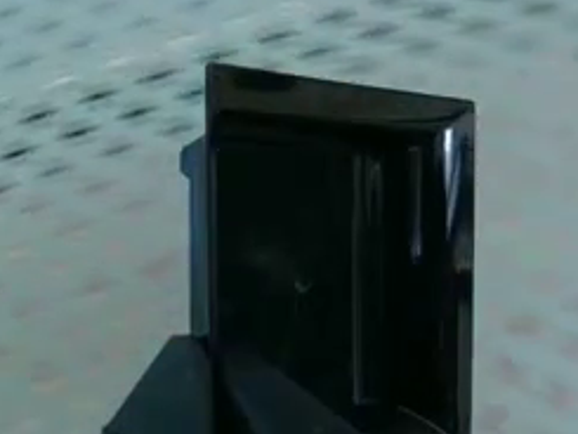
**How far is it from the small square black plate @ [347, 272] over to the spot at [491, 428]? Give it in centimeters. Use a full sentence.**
A straight line from the small square black plate @ [347, 272] to the spot at [491, 428] would be 6.3 centimeters long.

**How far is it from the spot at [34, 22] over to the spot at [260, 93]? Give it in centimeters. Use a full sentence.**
A straight line from the spot at [34, 22] to the spot at [260, 93] would be 10.5 centimeters long.

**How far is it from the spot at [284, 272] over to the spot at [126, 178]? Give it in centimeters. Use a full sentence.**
A straight line from the spot at [284, 272] to the spot at [126, 178] would be 7.1 centimeters long.

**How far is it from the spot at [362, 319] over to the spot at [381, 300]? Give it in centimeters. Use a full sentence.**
A straight line from the spot at [362, 319] to the spot at [381, 300] would be 0.5 centimeters long.

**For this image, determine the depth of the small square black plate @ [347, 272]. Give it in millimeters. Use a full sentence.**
The z-distance from the camera to the small square black plate @ [347, 272] is 131 millimeters.

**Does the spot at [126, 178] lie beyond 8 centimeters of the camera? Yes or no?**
Yes.

